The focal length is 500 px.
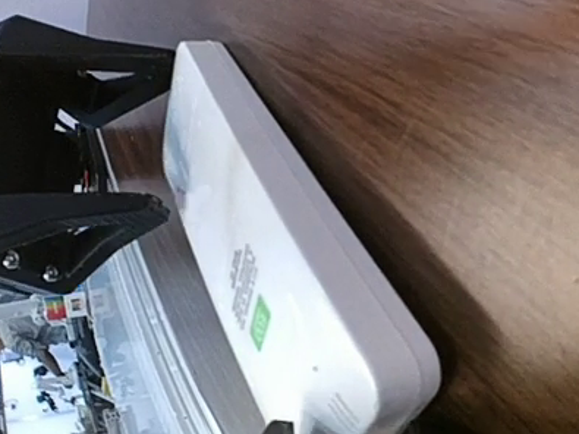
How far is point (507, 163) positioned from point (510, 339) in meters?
0.028

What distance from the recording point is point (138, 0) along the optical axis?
0.282 meters

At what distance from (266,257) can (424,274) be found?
0.034 metres

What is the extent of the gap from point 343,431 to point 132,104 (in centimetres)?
16.4

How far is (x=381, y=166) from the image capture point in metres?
0.096

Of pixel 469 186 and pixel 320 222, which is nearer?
pixel 469 186

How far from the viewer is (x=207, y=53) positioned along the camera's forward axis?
0.492 feet

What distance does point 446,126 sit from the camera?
79 millimetres

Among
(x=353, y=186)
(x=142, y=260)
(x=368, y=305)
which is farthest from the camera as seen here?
(x=142, y=260)

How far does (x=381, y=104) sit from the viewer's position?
93 mm

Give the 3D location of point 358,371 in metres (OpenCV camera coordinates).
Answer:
(0.011, 0.025, 0.077)

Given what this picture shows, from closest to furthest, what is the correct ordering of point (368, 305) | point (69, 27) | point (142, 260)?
point (368, 305), point (142, 260), point (69, 27)

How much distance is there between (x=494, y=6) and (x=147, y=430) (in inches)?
19.34

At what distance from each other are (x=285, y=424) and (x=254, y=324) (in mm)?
28

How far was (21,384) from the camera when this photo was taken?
3.674 m

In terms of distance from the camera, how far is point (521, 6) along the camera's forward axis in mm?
62

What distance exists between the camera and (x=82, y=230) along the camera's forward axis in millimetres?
179

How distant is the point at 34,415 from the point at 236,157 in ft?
13.864

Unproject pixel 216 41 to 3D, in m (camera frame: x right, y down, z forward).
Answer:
(-0.027, -0.061, 0.167)

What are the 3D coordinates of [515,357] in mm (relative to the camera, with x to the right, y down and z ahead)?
(36, 23, 72)

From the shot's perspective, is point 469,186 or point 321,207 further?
point 321,207

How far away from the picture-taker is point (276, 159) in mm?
113

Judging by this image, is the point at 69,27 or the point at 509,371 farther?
the point at 69,27
